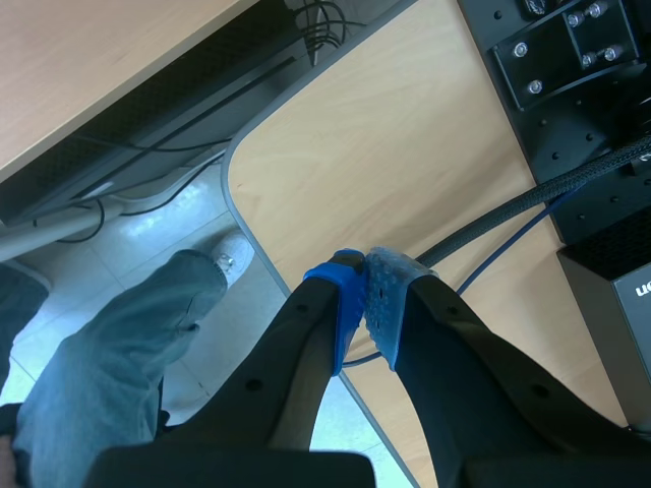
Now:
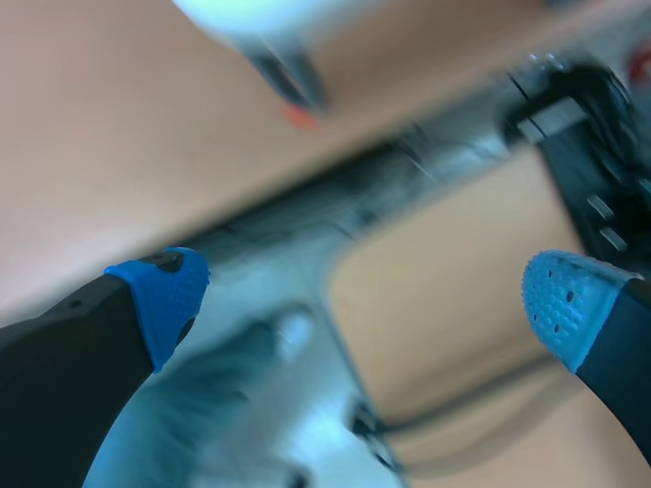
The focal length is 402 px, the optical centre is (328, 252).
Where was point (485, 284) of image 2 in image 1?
[401, 157]
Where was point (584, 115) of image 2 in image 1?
out of view
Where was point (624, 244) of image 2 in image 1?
[545, 94]
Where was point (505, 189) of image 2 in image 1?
[415, 41]
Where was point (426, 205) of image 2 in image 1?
[327, 70]
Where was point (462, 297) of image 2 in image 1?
[377, 175]
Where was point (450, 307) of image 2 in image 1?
[365, 188]
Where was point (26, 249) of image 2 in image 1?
out of view
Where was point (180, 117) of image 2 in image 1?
out of view
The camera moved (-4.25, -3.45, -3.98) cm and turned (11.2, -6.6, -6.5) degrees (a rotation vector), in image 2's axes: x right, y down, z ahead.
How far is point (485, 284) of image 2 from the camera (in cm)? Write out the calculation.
In image 1: (401, 157)
Lens distortion: small
Corrected for the turn = (401, 157) rotated by (-11.2, 6.6, 6.5) degrees = (454, 247)
Shift in y = 247 - 284 = -37 px
Pixels from centre = 247 - 252 = -5 px
Depth = (focal length * move down - pixels from centre * move ahead) / shift = (402 * (-3.45) - (-5) * (-3.98)) / (-37) = (-1386.9 - 19.9) / (-37) = -1406.8 / (-37) = 38.0 cm
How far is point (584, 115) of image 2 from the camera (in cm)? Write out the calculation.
In image 1: out of view, so can't triangulate
Depth ≈ 34.6 cm
